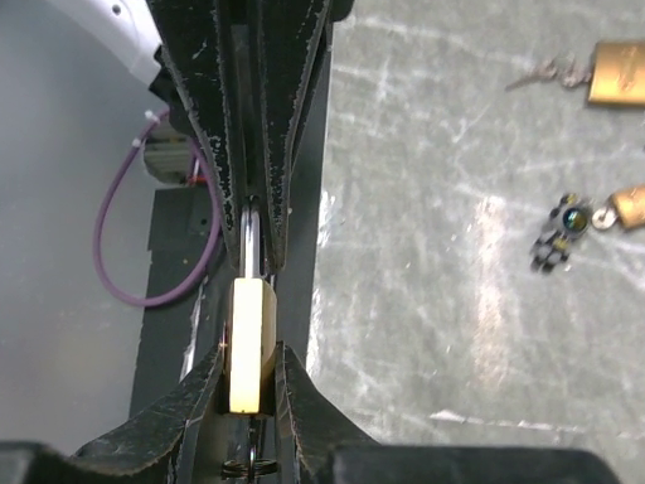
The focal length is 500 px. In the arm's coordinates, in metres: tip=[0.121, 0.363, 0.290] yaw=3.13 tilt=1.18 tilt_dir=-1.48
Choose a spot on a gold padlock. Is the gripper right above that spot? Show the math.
Gold padlock: at (626, 66)
Spot straight below the gripper: (351, 412)
Offset right in the picture ~ 0.241 m
Offset up in the picture ~ 0.273 m
Picture right, in the arm's axes = (cos(yaw), sin(yaw)) = (cos(3.13), sin(3.13)) = (-1.000, 0.012)
Picture up, in the arm's axes = (-sin(yaw), cos(yaw)) = (-0.012, -1.000)
Move = offset right * picture right + offset up * picture up = 0.241 * (-1.000, 0.012) + 0.273 * (-0.012, -1.000) = (-0.244, -0.270) m
Target = tip + move = (0.121, 0.363) + (-0.244, -0.270) = (-0.123, 0.093) m
Distance to move = sqrt((-0.244)**2 + (-0.270)**2) = 0.364 m
Lined up (within 0.02 m)? 0.364 >= 0.02, so no
